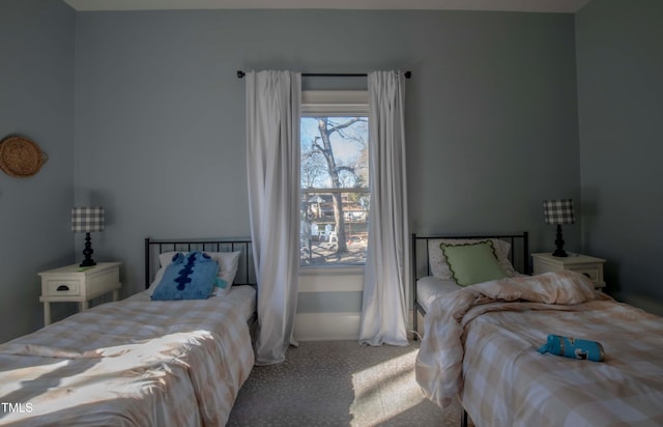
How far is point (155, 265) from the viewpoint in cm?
282

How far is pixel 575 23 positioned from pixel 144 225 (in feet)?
15.7

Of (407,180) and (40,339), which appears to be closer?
(40,339)

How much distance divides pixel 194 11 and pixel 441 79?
2518 mm

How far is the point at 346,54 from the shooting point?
284cm

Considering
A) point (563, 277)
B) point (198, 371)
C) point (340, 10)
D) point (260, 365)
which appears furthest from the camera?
point (340, 10)

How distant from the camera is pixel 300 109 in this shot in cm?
275

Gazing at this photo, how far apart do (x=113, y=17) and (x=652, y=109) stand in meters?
4.83

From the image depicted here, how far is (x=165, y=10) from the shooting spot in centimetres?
281

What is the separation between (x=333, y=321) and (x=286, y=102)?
2.14 m

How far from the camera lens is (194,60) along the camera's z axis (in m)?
2.81

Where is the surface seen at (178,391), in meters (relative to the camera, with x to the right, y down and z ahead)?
(-0.65, 0.76, 1.23)

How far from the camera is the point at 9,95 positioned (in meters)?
2.27

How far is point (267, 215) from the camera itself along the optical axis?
261cm

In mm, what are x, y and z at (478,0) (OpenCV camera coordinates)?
(1388, -2016, 2729)

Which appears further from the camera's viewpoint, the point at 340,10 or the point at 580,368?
the point at 340,10

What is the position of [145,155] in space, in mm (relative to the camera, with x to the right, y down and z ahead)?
(-1814, -561, 2811)

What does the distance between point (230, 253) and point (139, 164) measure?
1.29m

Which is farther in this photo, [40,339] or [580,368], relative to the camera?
[40,339]

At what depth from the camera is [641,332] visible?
1402 millimetres

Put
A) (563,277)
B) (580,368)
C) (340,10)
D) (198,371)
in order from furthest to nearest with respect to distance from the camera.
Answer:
(340,10)
(563,277)
(198,371)
(580,368)

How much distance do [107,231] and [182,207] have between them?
0.76 metres

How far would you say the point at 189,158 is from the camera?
2.81m
